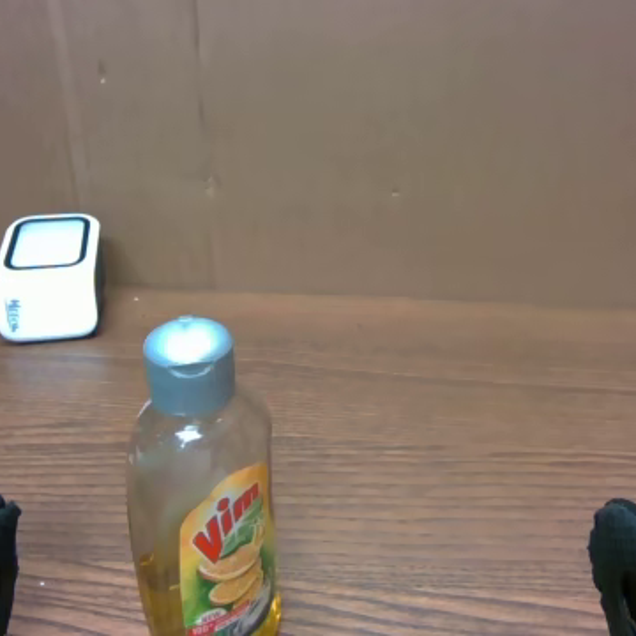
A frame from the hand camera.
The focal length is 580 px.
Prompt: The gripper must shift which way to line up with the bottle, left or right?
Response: Left

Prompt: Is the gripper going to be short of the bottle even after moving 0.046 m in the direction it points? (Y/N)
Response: Y

